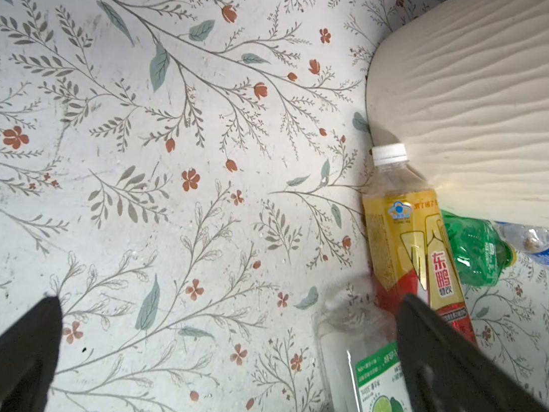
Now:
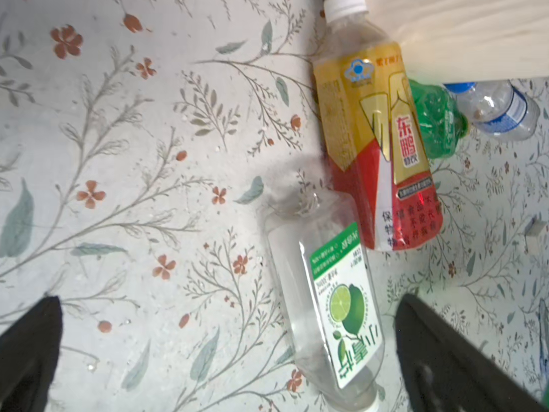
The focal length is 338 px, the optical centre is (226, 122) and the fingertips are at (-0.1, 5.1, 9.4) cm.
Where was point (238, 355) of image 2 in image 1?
out of view
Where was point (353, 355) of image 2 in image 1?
out of view
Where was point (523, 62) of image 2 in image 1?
[544, 219]
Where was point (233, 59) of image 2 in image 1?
[299, 190]
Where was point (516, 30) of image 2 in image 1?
[531, 197]
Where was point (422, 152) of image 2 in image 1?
[457, 284]
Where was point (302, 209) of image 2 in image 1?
[350, 320]
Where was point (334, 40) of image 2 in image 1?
[380, 179]
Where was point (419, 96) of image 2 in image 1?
[455, 231]
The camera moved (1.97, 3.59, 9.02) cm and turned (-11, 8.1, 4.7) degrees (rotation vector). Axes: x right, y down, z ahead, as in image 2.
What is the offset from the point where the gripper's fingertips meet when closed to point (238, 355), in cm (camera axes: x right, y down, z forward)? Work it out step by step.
In image 1: out of view, so can't triangulate
Depth: about 23.6 cm
Right of the camera: about 0.8 cm
Down from the camera: about 15.2 cm
Offset = (right, down, depth) - fingertips = (0.8, 15.2, 23.6) - (-0.1, 5.1, 9.4) = (0.9, 10.1, 14.2) cm
If I closed now, would that point be between the fingertips? no
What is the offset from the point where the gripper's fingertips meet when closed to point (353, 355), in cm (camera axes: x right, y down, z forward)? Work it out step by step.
In image 1: out of view, so can't triangulate
Depth: about 23.7 cm
Right of the camera: about 8.9 cm
Down from the camera: about 15.3 cm
Offset = (right, down, depth) - fingertips = (8.9, 15.3, 23.7) - (-0.1, 5.1, 9.4) = (9.0, 10.2, 14.3) cm
If I closed now, would that point be between the fingertips? no
